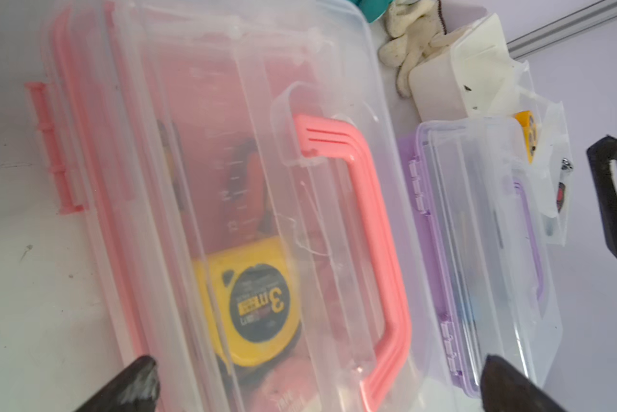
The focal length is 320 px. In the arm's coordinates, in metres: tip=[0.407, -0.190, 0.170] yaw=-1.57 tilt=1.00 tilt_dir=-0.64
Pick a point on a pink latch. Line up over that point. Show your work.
Pink latch: at (35, 86)
Going straight down, the gripper lands at: (160, 328)
Gap right in the picture ≈ -0.082 m
Gap up in the picture ≈ 0.122 m
Picture right, in the arm's axes = (cos(yaw), sin(yaw)) = (cos(-1.57), sin(-1.57)) = (0.001, -1.000)
Picture up, in the arm's axes = (-sin(yaw), cos(yaw)) = (1.000, 0.001)
Move = gap right · picture right + gap up · picture up = -0.082 · (0.001, -1.000) + 0.122 · (1.000, 0.001) = (0.122, 0.082) m
Goal = tip + move = (0.407, -0.190) + (0.122, 0.082) = (0.529, -0.108) m
Length of the move = √(0.122² + 0.082²) = 0.147 m
Lined up already (within 0.02 m)? 0.147 ≥ 0.02, so no
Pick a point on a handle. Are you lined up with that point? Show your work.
Handle: at (329, 138)
Going straight down, the gripper lands at: (160, 328)
Gap right in the picture ≈ 0.016 m
Gap up in the picture ≈ 0.080 m
Picture right, in the arm's axes = (cos(yaw), sin(yaw)) = (cos(-1.57), sin(-1.57)) = (0.001, -1.000)
Picture up, in the arm's axes = (-sin(yaw), cos(yaw)) = (1.000, 0.001)
Move = gap right · picture right + gap up · picture up = 0.016 · (0.001, -1.000) + 0.080 · (1.000, 0.001) = (0.080, -0.016) m
Goal = tip + move = (0.407, -0.190) + (0.080, -0.016) = (0.487, -0.206) m
Length of the move = √(0.080² + (-0.016)²) = 0.082 m
Lined up (within 0.02 m)? 0.082 ≥ 0.02, so no
